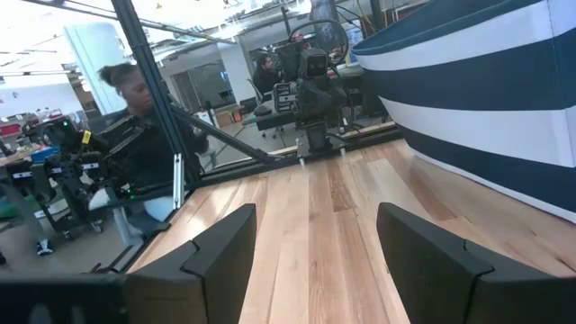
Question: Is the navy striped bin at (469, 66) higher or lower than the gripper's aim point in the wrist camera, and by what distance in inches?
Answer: Move 2 in up.

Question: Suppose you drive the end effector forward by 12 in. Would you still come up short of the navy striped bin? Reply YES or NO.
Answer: NO.

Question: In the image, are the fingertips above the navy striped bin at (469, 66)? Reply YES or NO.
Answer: NO.

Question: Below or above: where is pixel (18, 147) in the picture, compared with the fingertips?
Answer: In the picture, pixel (18, 147) is above the fingertips.

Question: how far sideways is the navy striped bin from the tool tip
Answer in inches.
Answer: I'd say 7 in to the right.

